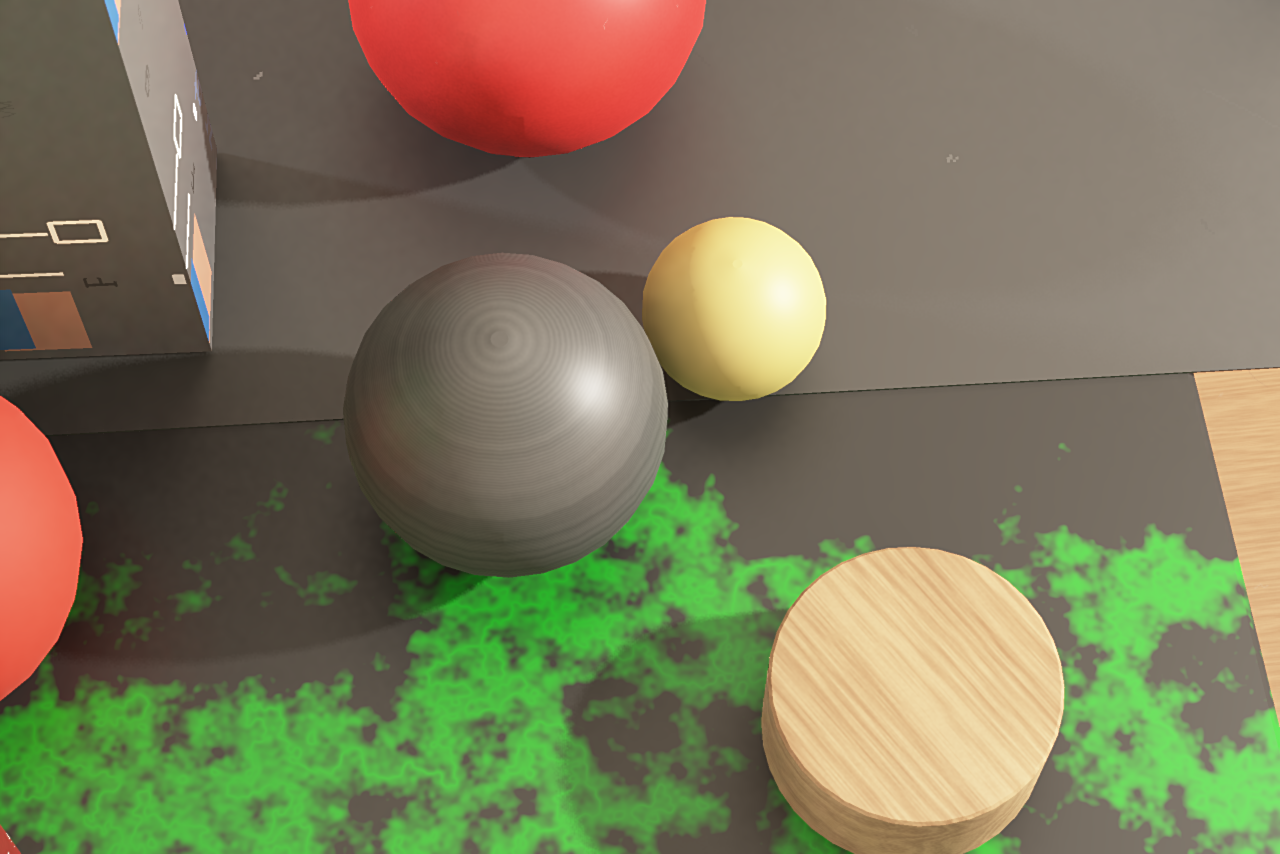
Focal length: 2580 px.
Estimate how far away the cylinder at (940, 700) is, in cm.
51.6
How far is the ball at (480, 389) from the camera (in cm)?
51.9
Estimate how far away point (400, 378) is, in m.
0.505
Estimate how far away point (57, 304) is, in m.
0.551
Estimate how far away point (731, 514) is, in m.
0.559
